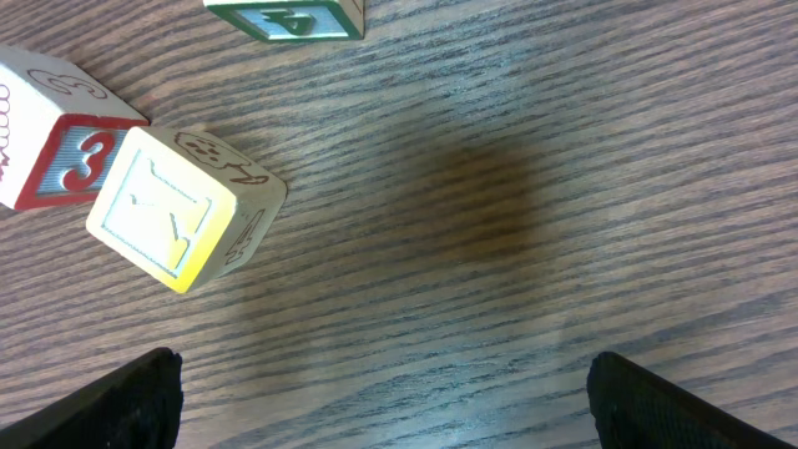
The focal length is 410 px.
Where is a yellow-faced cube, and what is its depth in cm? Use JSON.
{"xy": [181, 225], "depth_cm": 9.4}
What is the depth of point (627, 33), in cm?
10.3
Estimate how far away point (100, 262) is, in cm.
13.3
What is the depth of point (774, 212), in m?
0.106
